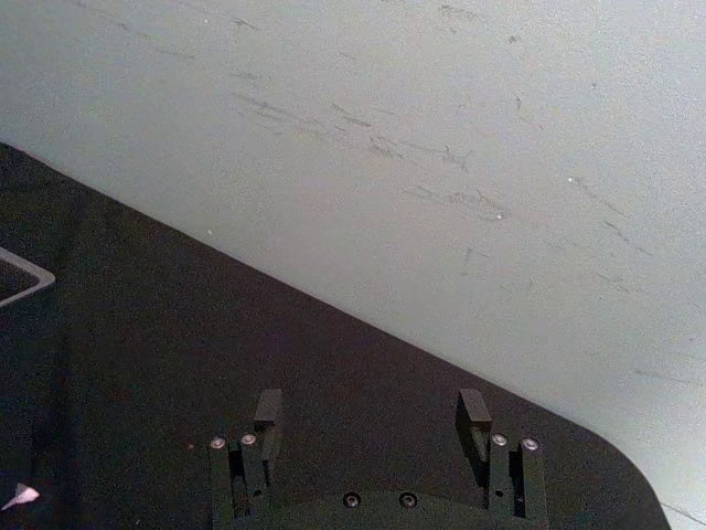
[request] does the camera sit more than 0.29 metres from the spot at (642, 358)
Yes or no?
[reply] yes
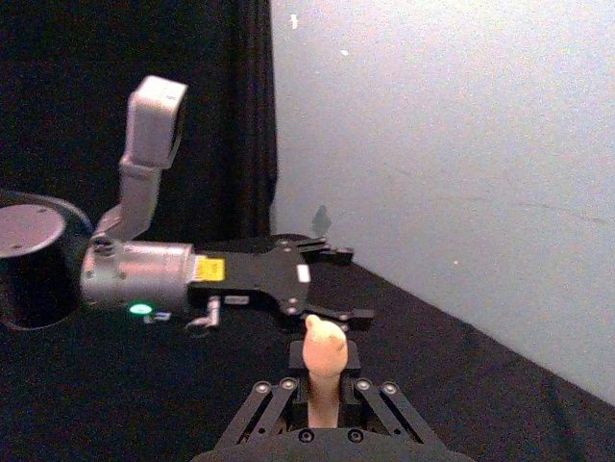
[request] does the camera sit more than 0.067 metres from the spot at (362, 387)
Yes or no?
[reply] yes
